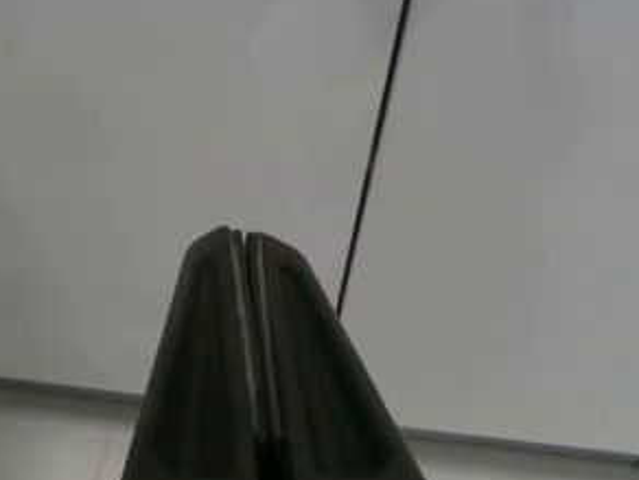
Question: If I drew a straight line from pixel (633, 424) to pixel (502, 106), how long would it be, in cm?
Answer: 40.4 centimetres or so.

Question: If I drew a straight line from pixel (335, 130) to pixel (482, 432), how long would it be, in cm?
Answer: 40.3 centimetres or so.

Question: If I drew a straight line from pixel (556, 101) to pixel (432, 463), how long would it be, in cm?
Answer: 48.4 centimetres or so.

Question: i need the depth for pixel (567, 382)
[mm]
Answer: Roughly 646 millimetres.

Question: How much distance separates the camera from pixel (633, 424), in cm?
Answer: About 69.9 centimetres.

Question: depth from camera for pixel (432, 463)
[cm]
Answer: It's about 79.4 centimetres away.

